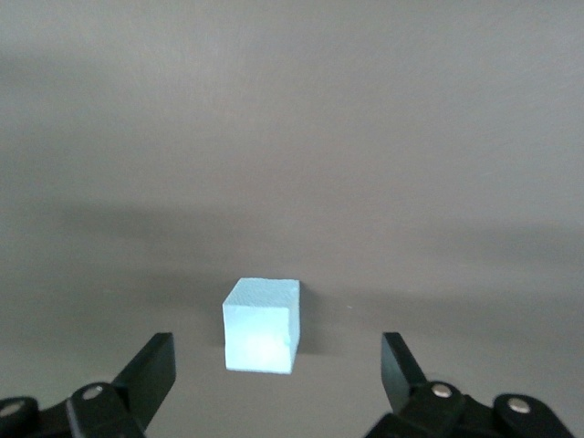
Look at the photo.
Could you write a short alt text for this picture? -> A robot gripper faces a small pale blue block on a plain grey surface.
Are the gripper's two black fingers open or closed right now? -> They are open, with a wide gap between them.
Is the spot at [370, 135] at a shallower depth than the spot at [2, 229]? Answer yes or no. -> Yes.
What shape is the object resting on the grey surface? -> Roughly a cube
